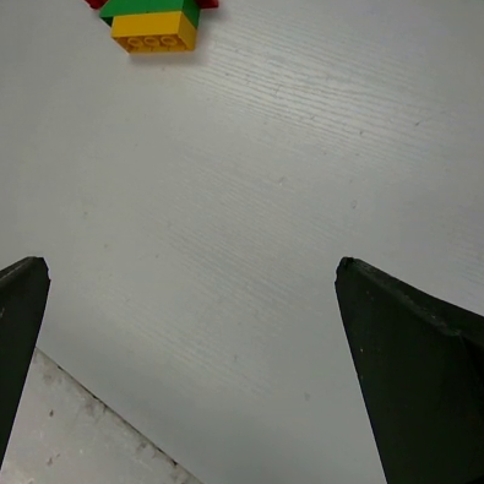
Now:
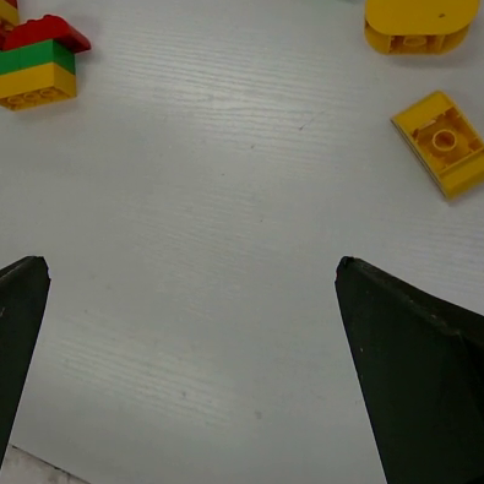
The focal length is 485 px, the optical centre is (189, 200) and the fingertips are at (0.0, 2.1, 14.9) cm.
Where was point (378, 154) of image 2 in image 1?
out of view
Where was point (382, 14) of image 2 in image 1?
out of view
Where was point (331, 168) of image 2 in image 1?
[440, 169]
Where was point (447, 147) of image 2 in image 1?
out of view
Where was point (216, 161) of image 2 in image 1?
[320, 139]
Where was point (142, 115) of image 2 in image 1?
[255, 81]
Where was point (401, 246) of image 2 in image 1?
out of view
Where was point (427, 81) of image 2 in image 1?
out of view
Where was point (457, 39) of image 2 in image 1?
out of view
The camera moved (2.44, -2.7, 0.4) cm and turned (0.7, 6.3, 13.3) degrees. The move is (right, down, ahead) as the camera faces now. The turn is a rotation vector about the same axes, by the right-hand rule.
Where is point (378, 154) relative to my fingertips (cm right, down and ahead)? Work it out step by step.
Same point in image 1: out of view, so can't triangulate
Depth ≈ 31.1 cm
Right of the camera = (x − centre x) × depth ÷ focal length = (378 − 189) × 31.1 ÷ 485 = 12.1 cm
Down from the camera = (y − centre y) × depth ÷ focal length = (154 − 200) × 31.1 ÷ 485 = -2.9 cm
Offset = (right, down, depth) − fingertips = (12.1, -2.9, 31.1) − (0.0, 2.1, 14.9) = (12.1, -5.0, 16.2) cm
Would closing now pinch that exact spot? no
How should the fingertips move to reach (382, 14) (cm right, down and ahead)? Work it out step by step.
Same point in image 1: out of view, so can't triangulate
Depth ≈ 29.0 cm
Right of the camera ≈ 11.7 cm
Down from the camera ≈ -11.3 cm
Offset = (right, down, depth) − fingertips = (11.7, -11.3, 29.0) − (0.0, 2.1, 14.9) = (11.7, -13.4, 14.1) cm
Would closing now pinch that exact spot? no
